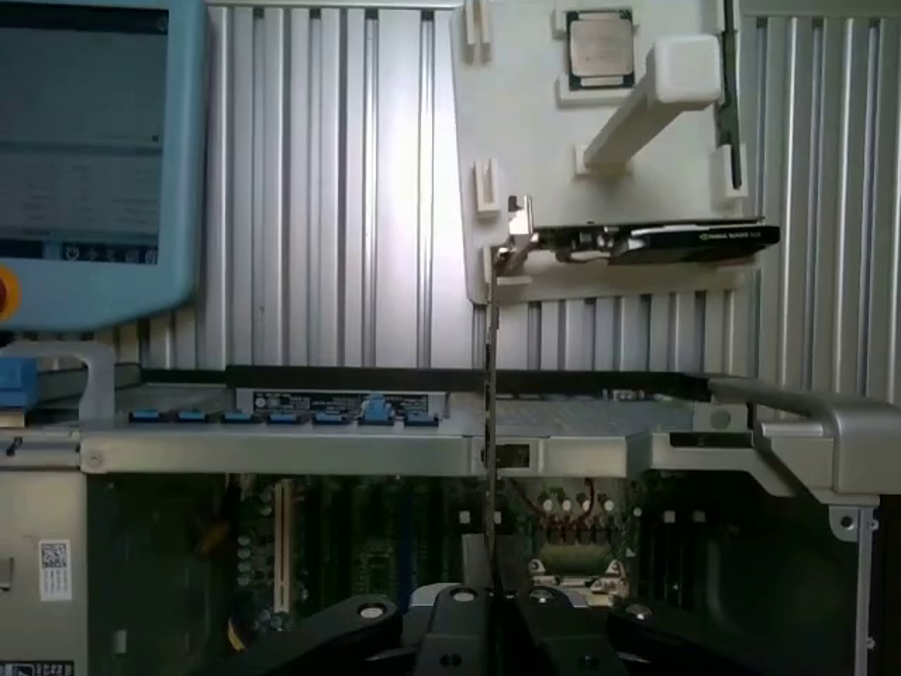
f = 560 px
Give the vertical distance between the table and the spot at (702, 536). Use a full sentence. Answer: Relative to the table, the height of the spot at (702, 536) is 2.2 centimeters.
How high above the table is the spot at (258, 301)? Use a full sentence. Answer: Relative to the table, the height of the spot at (258, 301) is 0.0 centimeters.
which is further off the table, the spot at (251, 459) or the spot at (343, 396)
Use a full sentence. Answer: Of the spot at (251, 459) and the spot at (343, 396), the spot at (251, 459) is higher.
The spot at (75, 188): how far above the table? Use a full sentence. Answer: Relative to the table, the height of the spot at (75, 188) is 3.3 centimeters.
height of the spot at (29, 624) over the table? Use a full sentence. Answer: Relative to the table, the height of the spot at (29, 624) is 16.4 centimeters.
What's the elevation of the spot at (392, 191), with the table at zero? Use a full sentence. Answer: Relative to the table, the height of the spot at (392, 191) is 0.0 centimeters.
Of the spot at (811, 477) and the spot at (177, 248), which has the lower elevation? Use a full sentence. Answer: Of the spot at (811, 477) and the spot at (177, 248), the spot at (177, 248) is lower.
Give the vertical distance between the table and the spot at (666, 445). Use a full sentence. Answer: Measured up from the table, the spot at (666, 445) is at 15.4 centimeters.
